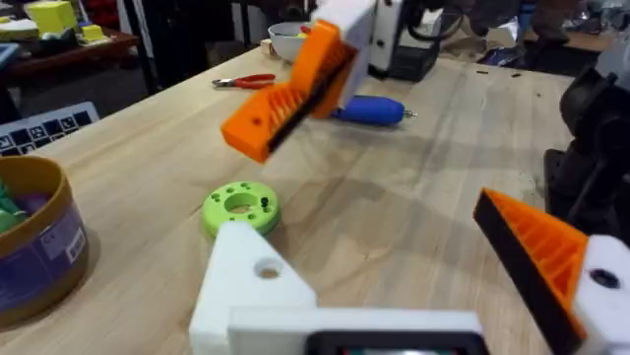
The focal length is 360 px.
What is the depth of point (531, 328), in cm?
31.3
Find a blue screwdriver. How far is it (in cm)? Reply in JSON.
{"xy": [370, 109], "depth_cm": 59.4}
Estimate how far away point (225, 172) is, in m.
0.506
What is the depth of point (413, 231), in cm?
40.9
